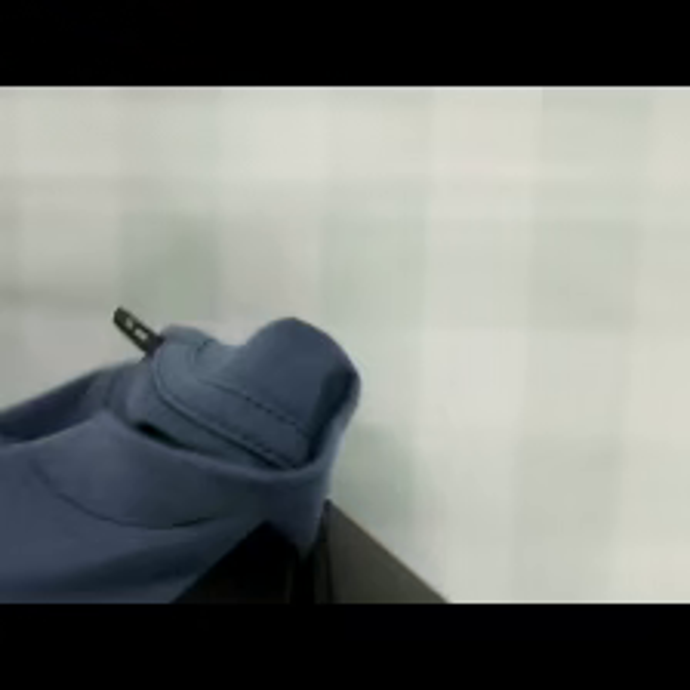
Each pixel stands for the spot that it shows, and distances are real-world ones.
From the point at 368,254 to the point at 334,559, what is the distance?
0.497ft

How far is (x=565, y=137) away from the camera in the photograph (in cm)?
26.9

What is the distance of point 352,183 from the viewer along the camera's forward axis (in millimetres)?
273

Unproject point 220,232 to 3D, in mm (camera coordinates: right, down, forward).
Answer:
(-31, -59, 276)

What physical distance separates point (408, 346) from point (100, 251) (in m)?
0.13

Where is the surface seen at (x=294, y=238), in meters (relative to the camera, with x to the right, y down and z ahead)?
(-0.002, -0.057, 0.276)

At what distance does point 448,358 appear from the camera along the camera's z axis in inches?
11.00

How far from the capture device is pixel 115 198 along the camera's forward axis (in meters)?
0.28

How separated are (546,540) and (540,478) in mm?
26

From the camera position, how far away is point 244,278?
27.8 cm

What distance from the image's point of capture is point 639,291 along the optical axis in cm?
27.4

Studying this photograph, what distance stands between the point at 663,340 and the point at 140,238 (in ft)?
0.68

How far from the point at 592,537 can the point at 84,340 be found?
8.64 inches

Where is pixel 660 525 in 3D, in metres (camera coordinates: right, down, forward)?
(0.145, 0.057, 0.284)

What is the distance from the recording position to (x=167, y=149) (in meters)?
0.27

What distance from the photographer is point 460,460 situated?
284mm

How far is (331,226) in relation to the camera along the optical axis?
27.5cm

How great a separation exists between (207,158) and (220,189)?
1.2 cm
